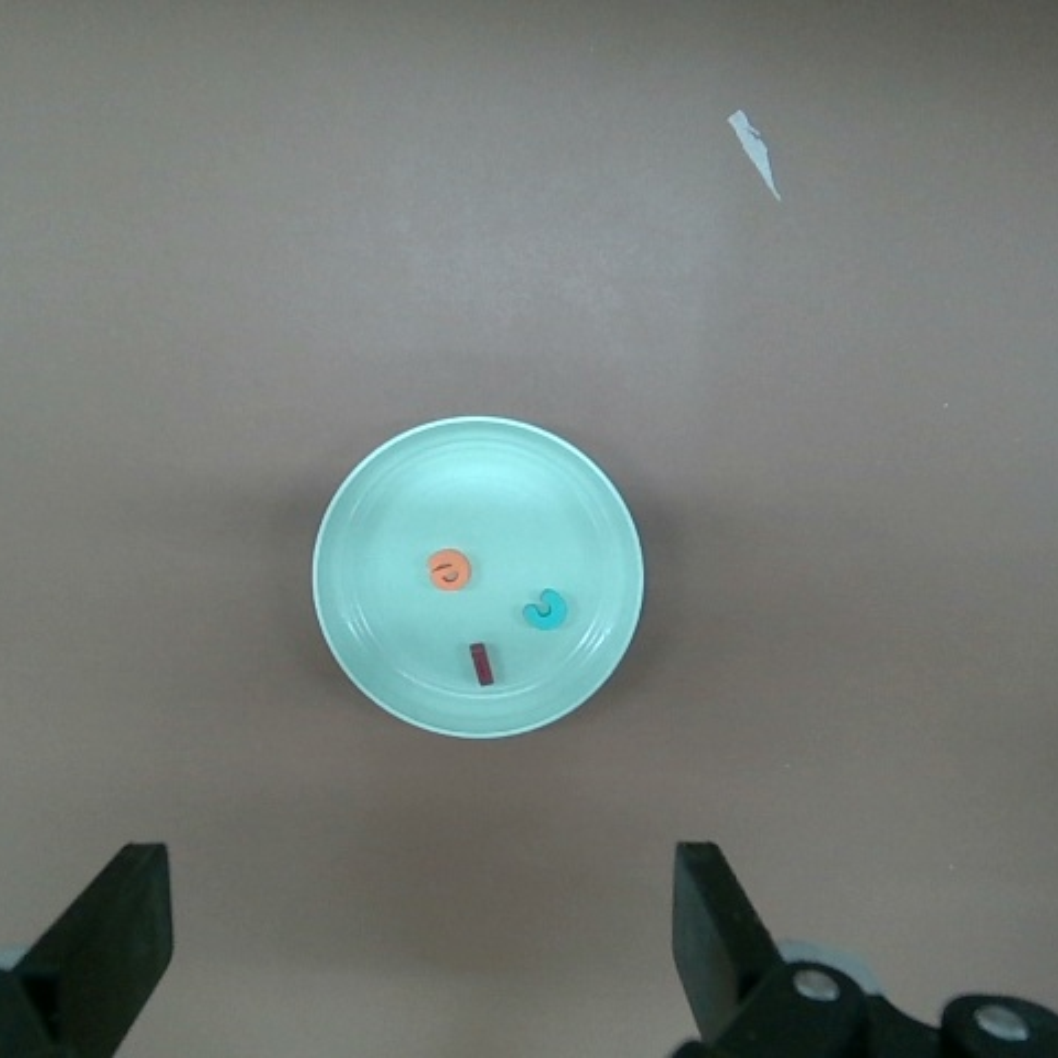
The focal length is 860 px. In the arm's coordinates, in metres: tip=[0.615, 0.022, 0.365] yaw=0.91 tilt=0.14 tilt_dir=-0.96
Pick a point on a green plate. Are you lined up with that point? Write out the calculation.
Green plate: at (494, 490)
Spot straight below the gripper: (486, 505)
Error right in the picture ≈ 0.005 m
Error up in the picture ≈ 0.009 m
Picture right, in the arm's axes = (cos(yaw), sin(yaw)) = (cos(0.91), sin(0.91)) = (0.614, 0.790)
Picture up, in the arm's axes = (-sin(yaw), cos(yaw)) = (-0.790, 0.614)
Move = error right × picture right + error up × picture up = 0.005 × (0.614, 0.790) + 0.009 × (-0.790, 0.614) = (-0.004, 0.009) m
Goal = tip + move = (0.615, 0.022) + (-0.004, 0.009) = (0.611, 0.031) m
Distance to move = √((-0.004)² + 0.009²) = 0.010 m
Lined up (within 0.02 m)? 0.010 < 0.02, so yes
